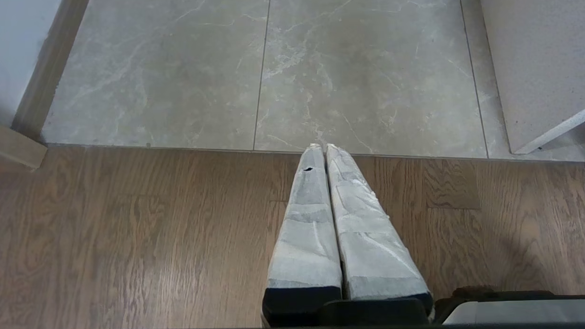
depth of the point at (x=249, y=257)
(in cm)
about 71.3 cm

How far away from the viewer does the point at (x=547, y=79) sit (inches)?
about 26.4 in

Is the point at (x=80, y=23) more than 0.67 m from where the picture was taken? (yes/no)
yes

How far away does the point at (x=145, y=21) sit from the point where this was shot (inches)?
about 38.7 in

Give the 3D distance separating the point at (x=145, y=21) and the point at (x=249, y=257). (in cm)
about 80.8 cm

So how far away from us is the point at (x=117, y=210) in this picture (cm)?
about 76.2 cm

